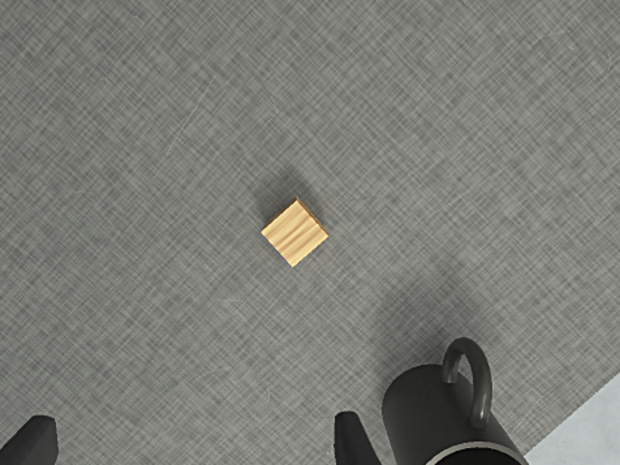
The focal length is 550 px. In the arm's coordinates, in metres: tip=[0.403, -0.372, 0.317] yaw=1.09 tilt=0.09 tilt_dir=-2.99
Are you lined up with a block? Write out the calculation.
Block: pixel (295, 231)
Going straight down, the gripper lands at: (261, 242)
Gap right in the image ≈ 0.022 m
Gap up in the image ≈ 0.012 m
Image right, in the arm's axes = (cos(yaw), sin(yaw)) = (cos(1.09), sin(1.09)) = (0.462, 0.887)
Image up, in the arm's axes = (-sin(yaw), cos(yaw)) = (-0.887, 0.462)
Move = gap right × image right + gap up × image up = 0.022 × (0.462, 0.887) + 0.012 × (-0.887, 0.462) = (0.000, 0.025) m
Target = tip + move = (0.403, -0.372) + (0.000, 0.025) = (0.403, -0.347) m
Length of the move = √(0.000² + 0.025²) = 0.025 m
Lined up (within 0.02 m)? 0.025 ≥ 0.02, so no
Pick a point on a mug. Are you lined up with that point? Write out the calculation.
Mug: pixel (444, 418)
Going straight down, the gripper lands at: (261, 242)
Gap right in the image ≈ 0.106 m
Gap up in the image ≈ -0.086 m
Image right, in the arm's axes = (cos(yaw), sin(yaw)) = (cos(1.09), sin(1.09)) = (0.462, 0.887)
Image up, in the arm's axes = (-sin(yaw), cos(yaw)) = (-0.887, 0.462)
Move = gap right × image right + gap up × image up = 0.106 × (0.462, 0.887) + (-0.086) × (-0.887, 0.462) = (0.125, 0.054) m
Target = tip + move = (0.403, -0.372) + (0.125, 0.054) = (0.528, -0.318) m
Length of the move = √(0.125² + 0.054²) = 0.136 m
Lined up (within 0.02 m)? 0.136 ≥ 0.02, so no
